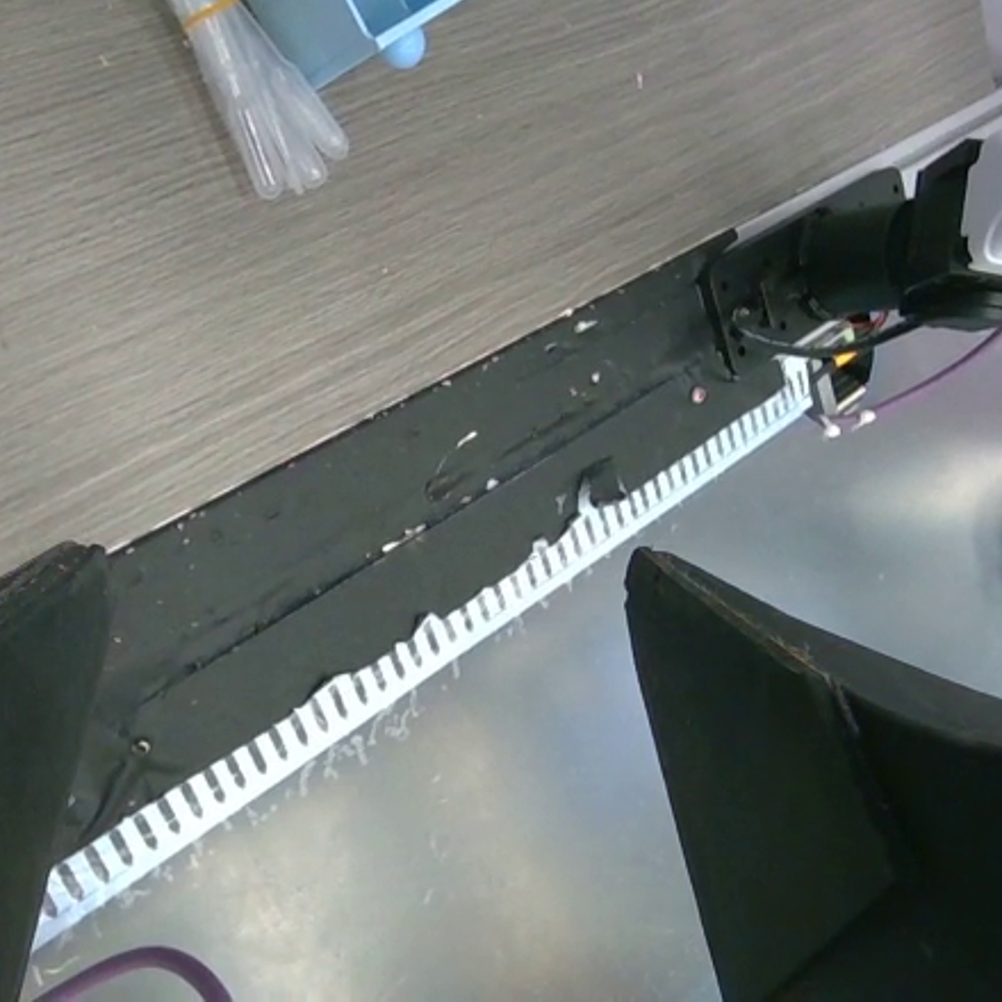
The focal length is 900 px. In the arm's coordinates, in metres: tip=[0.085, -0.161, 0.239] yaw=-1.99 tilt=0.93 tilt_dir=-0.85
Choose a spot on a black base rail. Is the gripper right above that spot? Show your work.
Black base rail: pixel (406, 477)
Spot straight below the gripper: (82, 478)
Offset right in the picture ≈ 0.148 m
Offset up in the picture ≈ -0.005 m
Picture right, in the arm's axes = (cos(yaw), sin(yaw)) = (cos(-1.99), sin(-1.99)) = (-0.407, -0.913)
Picture up, in the arm's axes = (-sin(yaw), cos(yaw)) = (0.913, -0.407)
Move = offset right × picture right + offset up × picture up = 0.148 × (-0.407, -0.913) + (-0.005) × (0.913, -0.407) = (-0.065, -0.133) m
Goal = tip + move = (0.085, -0.161) + (-0.065, -0.133) = (0.020, -0.294) m
Distance to move = √((-0.065)² + (-0.133)²) = 0.148 m
Lined up (within 0.02 m)? 0.148 ≥ 0.02, so no
